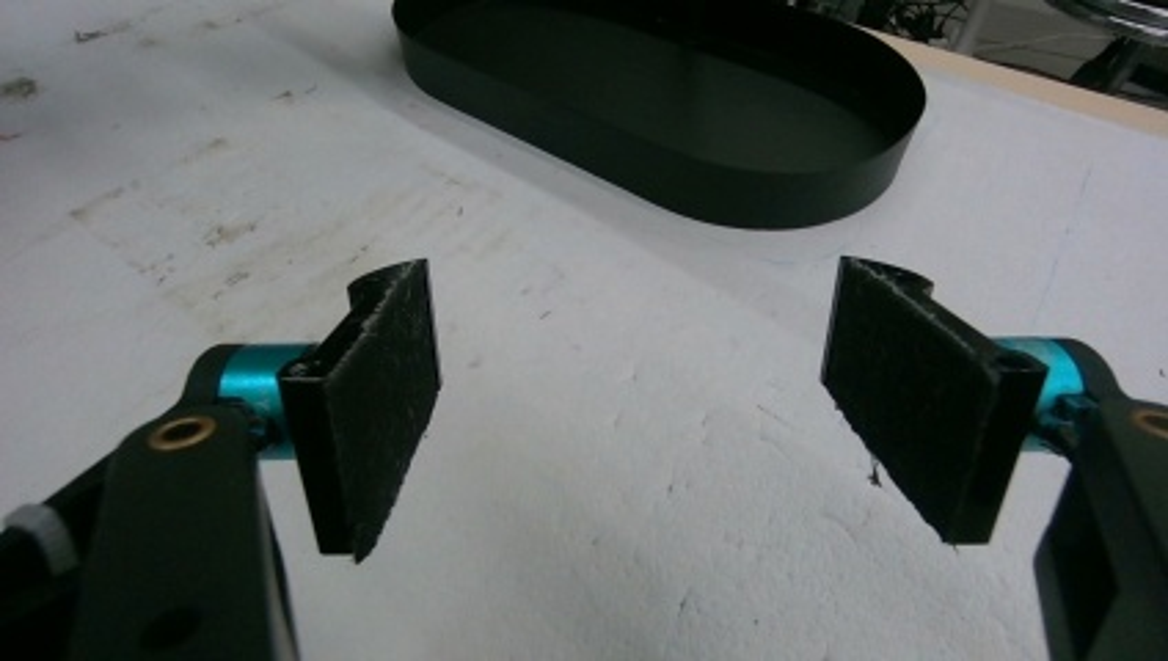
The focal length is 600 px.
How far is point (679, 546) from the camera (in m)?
0.17
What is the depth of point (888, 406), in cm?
9.1
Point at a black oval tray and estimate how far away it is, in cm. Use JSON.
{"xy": [731, 103], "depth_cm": 31.7}
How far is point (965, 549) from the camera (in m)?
0.17
